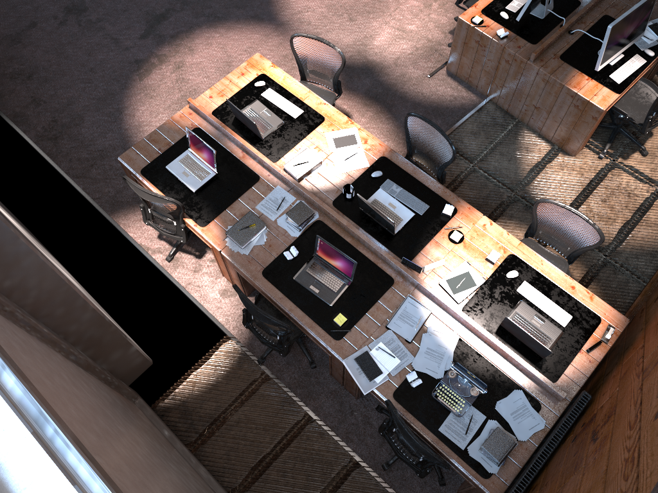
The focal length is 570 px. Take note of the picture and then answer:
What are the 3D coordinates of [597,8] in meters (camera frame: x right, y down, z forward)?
(2.77, -2.46, 5.88)

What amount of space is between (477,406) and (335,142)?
253 centimetres

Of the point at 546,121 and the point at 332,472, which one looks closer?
the point at 332,472

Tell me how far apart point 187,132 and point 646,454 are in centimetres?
399

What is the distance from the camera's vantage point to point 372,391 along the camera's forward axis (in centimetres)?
419

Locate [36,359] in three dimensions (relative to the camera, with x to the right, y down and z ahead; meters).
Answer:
(-1.37, 0.53, 2.67)

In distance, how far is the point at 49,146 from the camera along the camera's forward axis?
605 cm

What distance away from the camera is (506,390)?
4.11m

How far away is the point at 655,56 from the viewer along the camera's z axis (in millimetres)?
5560

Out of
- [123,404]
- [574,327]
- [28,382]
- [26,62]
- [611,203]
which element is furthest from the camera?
[26,62]

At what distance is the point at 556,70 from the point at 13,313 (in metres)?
5.03

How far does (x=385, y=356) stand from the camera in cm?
423

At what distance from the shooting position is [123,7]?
699cm

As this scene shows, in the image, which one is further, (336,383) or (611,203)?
(611,203)

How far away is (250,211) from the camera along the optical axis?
4.75m

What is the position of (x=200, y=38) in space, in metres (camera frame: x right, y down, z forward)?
(-1.52, -2.47, 6.75)

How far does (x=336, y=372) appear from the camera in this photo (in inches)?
183

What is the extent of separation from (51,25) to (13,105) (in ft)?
4.10

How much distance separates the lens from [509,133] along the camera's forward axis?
609cm

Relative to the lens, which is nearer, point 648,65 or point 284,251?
point 284,251

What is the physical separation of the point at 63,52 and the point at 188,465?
499cm

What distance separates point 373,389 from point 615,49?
12.8 ft

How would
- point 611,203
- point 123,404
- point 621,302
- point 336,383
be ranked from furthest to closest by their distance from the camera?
point 611,203
point 621,302
point 336,383
point 123,404
